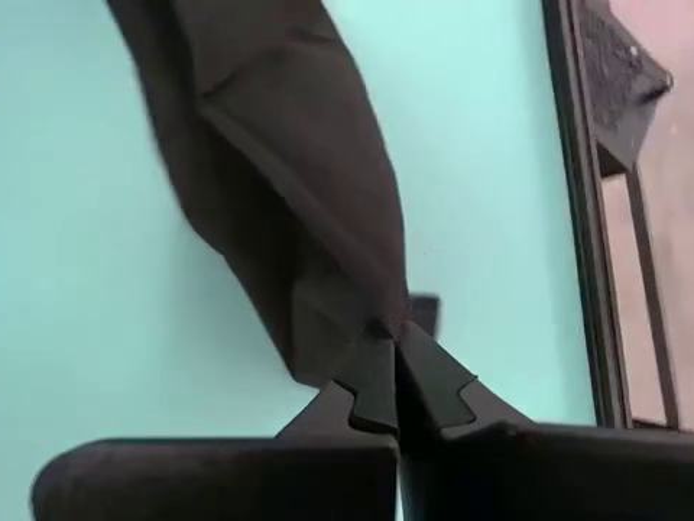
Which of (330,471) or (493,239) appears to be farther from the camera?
(493,239)

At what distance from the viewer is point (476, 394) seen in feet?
0.229

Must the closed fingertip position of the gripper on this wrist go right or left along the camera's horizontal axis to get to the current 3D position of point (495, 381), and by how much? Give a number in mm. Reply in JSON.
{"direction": "right", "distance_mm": 96}

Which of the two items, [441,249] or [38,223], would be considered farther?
[441,249]

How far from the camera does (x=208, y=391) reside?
0.262 meters

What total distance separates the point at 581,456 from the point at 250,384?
0.253 meters

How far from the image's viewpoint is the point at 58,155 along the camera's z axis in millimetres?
249

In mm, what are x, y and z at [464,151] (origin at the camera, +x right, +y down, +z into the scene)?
(88, -82, 352)

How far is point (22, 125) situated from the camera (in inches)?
9.62

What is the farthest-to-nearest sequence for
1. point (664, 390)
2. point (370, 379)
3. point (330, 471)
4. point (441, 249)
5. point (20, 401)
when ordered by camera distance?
1. point (664, 390)
2. point (441, 249)
3. point (20, 401)
4. point (370, 379)
5. point (330, 471)

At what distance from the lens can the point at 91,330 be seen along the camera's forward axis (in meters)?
0.244

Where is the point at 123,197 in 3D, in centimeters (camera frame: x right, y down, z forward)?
(-12.4, -3.5, 25.8)

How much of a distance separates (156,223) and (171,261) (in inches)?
0.89

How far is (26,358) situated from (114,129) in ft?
0.424

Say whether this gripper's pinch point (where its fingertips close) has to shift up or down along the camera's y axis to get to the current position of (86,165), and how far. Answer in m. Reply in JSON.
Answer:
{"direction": "up", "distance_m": 0.071}

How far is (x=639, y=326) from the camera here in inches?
65.60

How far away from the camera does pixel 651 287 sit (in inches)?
67.48

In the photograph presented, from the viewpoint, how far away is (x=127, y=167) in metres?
0.260

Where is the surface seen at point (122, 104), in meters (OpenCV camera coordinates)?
(-0.127, -0.088, 0.261)

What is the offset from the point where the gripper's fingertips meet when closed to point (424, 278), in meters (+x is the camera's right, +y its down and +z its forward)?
(0.044, -0.006, 0.213)

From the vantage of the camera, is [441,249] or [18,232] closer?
[18,232]

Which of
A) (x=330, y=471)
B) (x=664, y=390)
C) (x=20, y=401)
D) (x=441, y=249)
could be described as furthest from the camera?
(x=664, y=390)

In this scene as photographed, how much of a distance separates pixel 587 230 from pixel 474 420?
358 mm

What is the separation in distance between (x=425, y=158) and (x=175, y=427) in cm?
23.8

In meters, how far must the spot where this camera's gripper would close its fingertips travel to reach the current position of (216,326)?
0.180

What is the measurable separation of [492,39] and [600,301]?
22.8 cm

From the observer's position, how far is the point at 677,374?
1.716 metres
